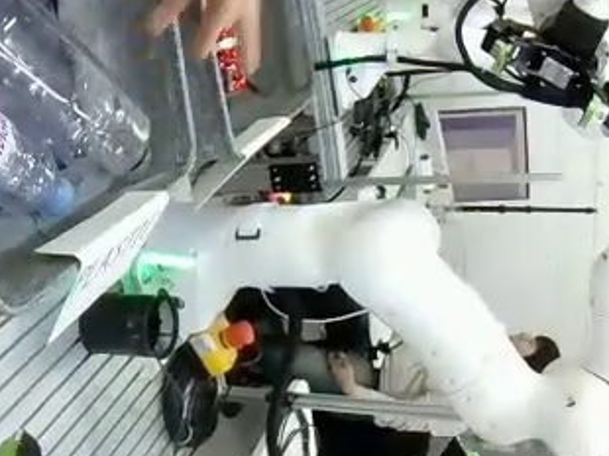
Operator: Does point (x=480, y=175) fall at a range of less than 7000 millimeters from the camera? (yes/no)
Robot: Yes
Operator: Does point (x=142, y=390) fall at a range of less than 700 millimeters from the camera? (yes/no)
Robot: No
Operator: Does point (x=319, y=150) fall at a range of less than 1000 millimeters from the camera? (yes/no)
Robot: No
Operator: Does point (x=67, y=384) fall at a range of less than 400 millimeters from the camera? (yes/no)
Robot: No
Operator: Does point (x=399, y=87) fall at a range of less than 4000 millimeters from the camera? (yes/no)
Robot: Yes
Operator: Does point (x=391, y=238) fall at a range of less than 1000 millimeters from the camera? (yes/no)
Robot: Yes
